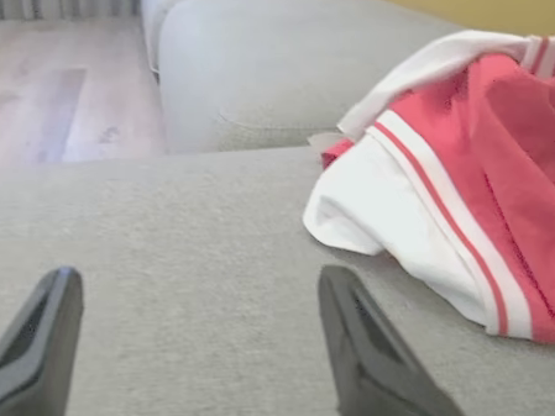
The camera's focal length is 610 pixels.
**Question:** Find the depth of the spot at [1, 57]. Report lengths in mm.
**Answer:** around 2486 millimetres

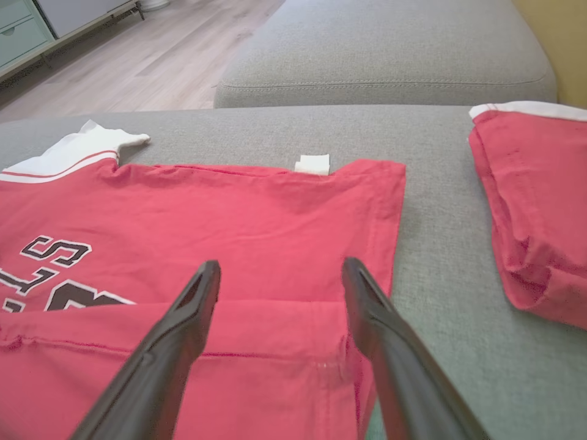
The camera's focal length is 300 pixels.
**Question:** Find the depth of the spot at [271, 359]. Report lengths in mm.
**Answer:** around 142 millimetres

